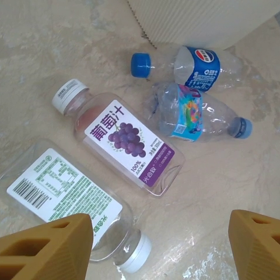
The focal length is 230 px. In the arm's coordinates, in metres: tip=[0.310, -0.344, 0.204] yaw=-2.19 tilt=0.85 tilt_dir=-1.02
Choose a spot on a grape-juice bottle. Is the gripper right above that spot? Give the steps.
Grape-juice bottle: at (127, 146)
Spot straight below the gripper: (98, 214)
Offset right in the image ≈ 0.025 m
Offset up in the image ≈ 0.070 m
Image right, in the arm's axes = (cos(yaw), sin(yaw)) = (cos(-2.19), sin(-2.19)) = (-0.580, -0.814)
Image up, in the arm's axes = (-sin(yaw), cos(yaw)) = (0.814, -0.580)
Move = offset right * image right + offset up * image up = 0.025 * (-0.580, -0.814) + 0.070 * (0.814, -0.580) = (0.042, -0.061) m
New position = tip + move = (0.310, -0.344) + (0.042, -0.061) = (0.352, -0.405) m
Length of the move = sqrt(0.042^2 + (-0.061)^2) = 0.074 m
Lined up (within 0.02 m)? 0.074 >= 0.02, so no
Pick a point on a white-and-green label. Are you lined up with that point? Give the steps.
White-and-green label: at (66, 195)
Spot straight below the gripper: (98, 214)
Offset right in the image ≈ -0.031 m
Offset up in the image ≈ 0.016 m
Image right, in the arm's axes = (cos(yaw), sin(yaw)) = (cos(-2.19), sin(-2.19)) = (-0.580, -0.814)
Image up, in the arm's axes = (-sin(yaw), cos(yaw)) = (0.814, -0.580)
Move = offset right * image right + offset up * image up = -0.031 * (-0.580, -0.814) + 0.016 * (0.814, -0.580) = (0.031, 0.016) m
New position = tip + move = (0.310, -0.344) + (0.031, 0.016) = (0.341, -0.328) m
Length of the move = sqrt(0.031^2 + 0.016^2) = 0.035 m
Lined up (within 0.02 m)? 0.035 >= 0.02, so no
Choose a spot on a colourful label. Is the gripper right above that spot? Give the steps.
Colourful label: at (188, 113)
Spot straight below the gripper: (98, 214)
Offset right in the image ≈ 0.095 m
Offset up in the image ≈ 0.115 m
Image right, in the arm's axes = (cos(yaw), sin(yaw)) = (cos(-2.19), sin(-2.19)) = (-0.580, -0.814)
Image up, in the arm's axes = (-sin(yaw), cos(yaw)) = (0.814, -0.580)
Move = offset right * image right + offset up * image up = 0.095 * (-0.580, -0.814) + 0.115 * (0.814, -0.580) = (0.039, -0.144) m
New position = tip + move = (0.310, -0.344) + (0.039, -0.144) = (0.349, -0.488) m
Length of the move = sqrt(0.039^2 + (-0.144)^2) = 0.149 m
Lined up (within 0.02 m)? 0.149 >= 0.02, so no
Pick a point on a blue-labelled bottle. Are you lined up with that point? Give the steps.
Blue-labelled bottle: at (199, 67)
Spot straight below the gripper: (98, 214)
Offset right in the image ≈ 0.109 m
Offset up in the image ≈ 0.181 m
Image right, in the arm's axes = (cos(yaw), sin(yaw)) = (cos(-2.19), sin(-2.19)) = (-0.580, -0.814)
Image up, in the arm's axes = (-sin(yaw), cos(yaw)) = (0.814, -0.580)
Move = offset right * image right + offset up * image up = 0.109 * (-0.580, -0.814) + 0.181 * (0.814, -0.580) = (0.084, -0.194) m
New position = tip + move = (0.310, -0.344) + (0.084, -0.194) = (0.394, -0.538) m
Length of the move = sqrt(0.084^2 + (-0.194)^2) = 0.211 m
Lined up (within 0.02 m)? 0.211 >= 0.02, so no
